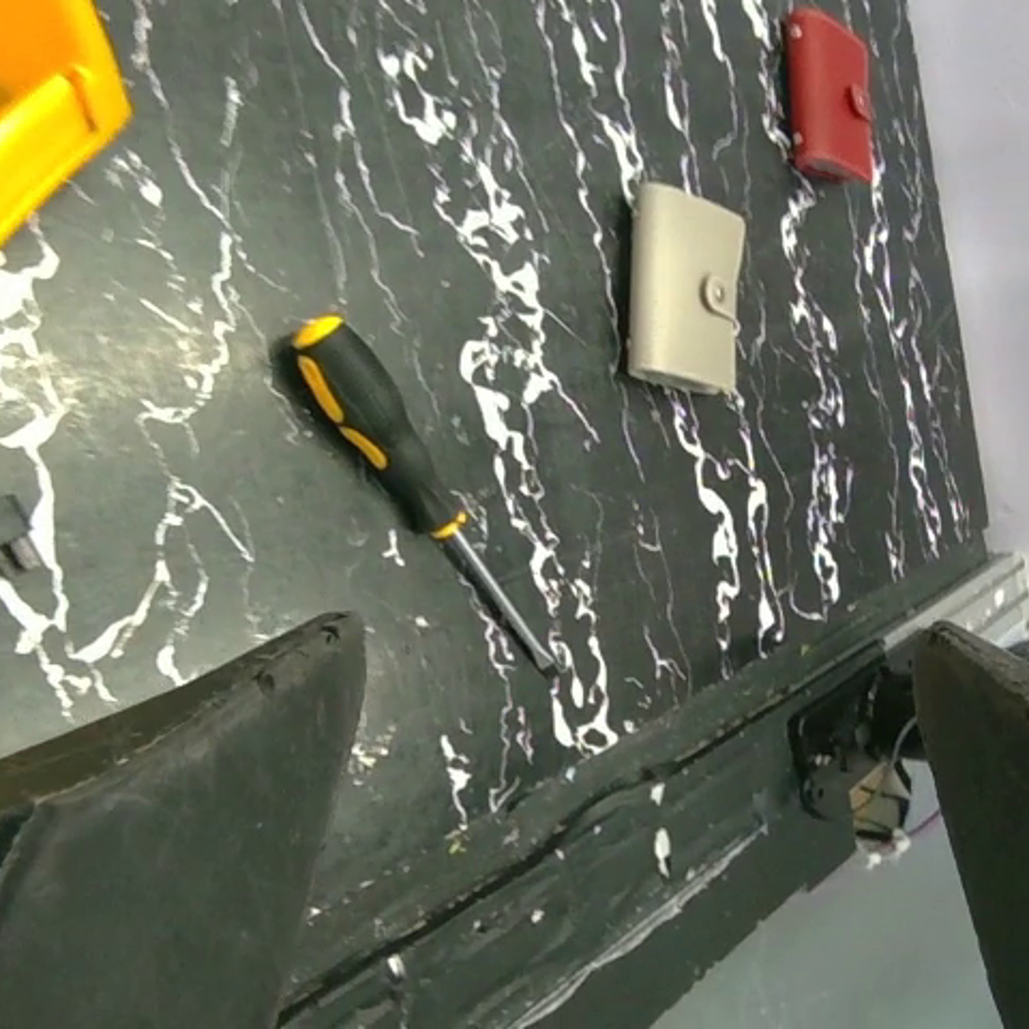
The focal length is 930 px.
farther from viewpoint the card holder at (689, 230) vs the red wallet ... the red wallet
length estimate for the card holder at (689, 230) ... 10.9 cm
